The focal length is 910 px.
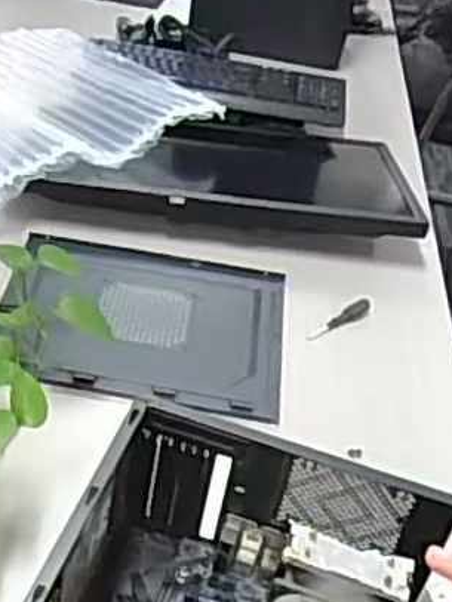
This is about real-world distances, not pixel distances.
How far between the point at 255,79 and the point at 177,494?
37.13 inches

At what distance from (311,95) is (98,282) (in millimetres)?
616

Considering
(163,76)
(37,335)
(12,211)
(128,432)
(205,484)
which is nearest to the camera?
(128,432)

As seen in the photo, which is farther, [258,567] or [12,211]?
[12,211]

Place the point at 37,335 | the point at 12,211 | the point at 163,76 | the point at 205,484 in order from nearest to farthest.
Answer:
the point at 205,484 < the point at 37,335 < the point at 12,211 < the point at 163,76

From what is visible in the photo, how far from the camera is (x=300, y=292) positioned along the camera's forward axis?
1.197 m

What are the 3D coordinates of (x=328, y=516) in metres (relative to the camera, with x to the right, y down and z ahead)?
(0.083, 0.179, 0.772)

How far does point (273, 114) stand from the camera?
153.9cm

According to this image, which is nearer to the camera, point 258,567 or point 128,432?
point 128,432

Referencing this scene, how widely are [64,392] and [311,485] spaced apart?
1.103 feet

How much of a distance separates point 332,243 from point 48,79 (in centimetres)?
53.3

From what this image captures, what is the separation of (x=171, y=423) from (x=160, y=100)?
0.776 metres

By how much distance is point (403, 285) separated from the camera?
4.141ft

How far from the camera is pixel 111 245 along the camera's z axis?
121.7 centimetres

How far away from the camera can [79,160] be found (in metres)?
1.238

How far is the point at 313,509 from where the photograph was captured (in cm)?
77.1

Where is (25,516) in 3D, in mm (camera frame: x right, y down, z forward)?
(-191, 206, 848)

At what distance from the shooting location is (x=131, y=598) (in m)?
0.725

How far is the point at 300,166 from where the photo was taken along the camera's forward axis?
5.059 feet

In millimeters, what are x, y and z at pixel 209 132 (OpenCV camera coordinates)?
(-30, -276, 1521)

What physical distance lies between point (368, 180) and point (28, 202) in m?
0.600

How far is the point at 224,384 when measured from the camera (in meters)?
1.033
